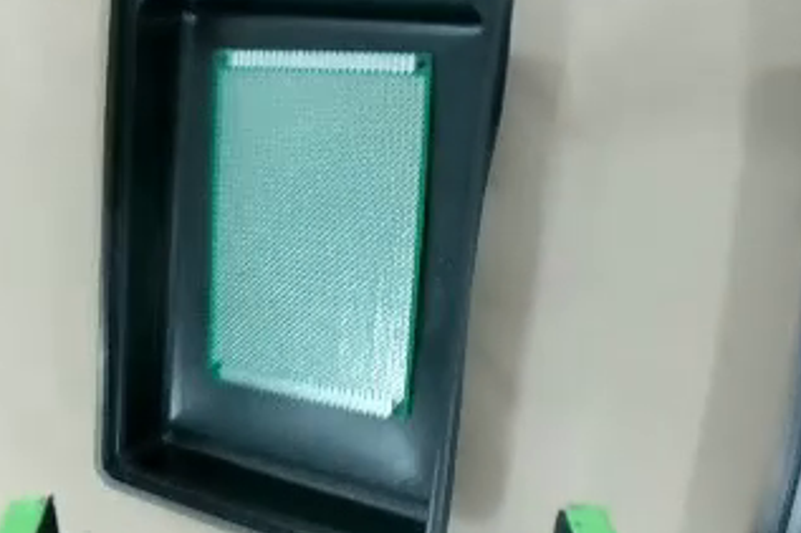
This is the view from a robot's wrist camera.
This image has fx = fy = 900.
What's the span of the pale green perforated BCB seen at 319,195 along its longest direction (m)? around 0.120 m
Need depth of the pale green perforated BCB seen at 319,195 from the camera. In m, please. 0.303 m or so.
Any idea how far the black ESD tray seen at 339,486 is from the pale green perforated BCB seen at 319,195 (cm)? Roughly 10.4 cm in a straight line.
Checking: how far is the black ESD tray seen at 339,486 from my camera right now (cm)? I'd estimate 31.7 cm.
